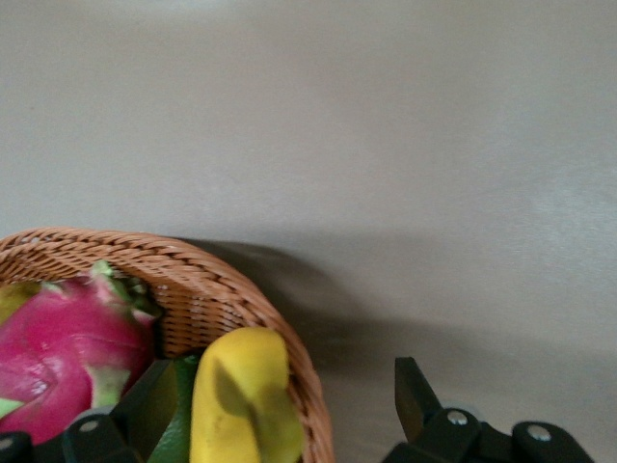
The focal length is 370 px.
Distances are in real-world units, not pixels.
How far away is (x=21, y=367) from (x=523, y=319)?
286 mm

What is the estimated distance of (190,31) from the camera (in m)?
0.301

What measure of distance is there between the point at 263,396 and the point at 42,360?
0.460 feet

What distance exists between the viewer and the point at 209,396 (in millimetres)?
160

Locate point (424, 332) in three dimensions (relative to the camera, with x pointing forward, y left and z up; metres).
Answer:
(0.234, -0.072, -0.062)

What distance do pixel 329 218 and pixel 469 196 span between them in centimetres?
9.0

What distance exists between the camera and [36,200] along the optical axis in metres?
0.361

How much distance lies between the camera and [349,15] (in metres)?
0.255

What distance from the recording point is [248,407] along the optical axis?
15.6 cm

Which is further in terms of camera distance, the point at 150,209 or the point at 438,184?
the point at 150,209

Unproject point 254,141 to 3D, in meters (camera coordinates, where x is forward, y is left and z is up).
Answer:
(0.278, 0.042, 0.068)

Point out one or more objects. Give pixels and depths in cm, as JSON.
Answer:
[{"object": "banana", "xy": [240, 404], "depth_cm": 15.6}]

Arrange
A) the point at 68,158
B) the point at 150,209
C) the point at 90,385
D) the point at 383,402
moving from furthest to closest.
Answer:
the point at 68,158, the point at 150,209, the point at 383,402, the point at 90,385

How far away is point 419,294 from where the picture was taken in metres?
0.236

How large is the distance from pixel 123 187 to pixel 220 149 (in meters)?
0.101

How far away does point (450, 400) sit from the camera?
0.228 m

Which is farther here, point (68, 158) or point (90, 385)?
point (68, 158)

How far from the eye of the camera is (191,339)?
28.2cm
